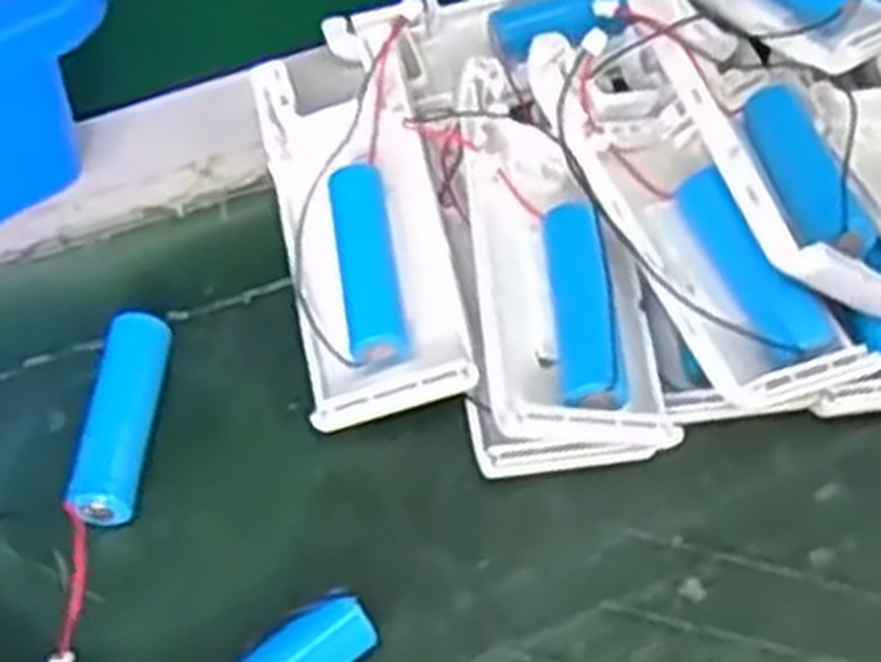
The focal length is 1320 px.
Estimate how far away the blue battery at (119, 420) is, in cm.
30.2
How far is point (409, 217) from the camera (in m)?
0.310
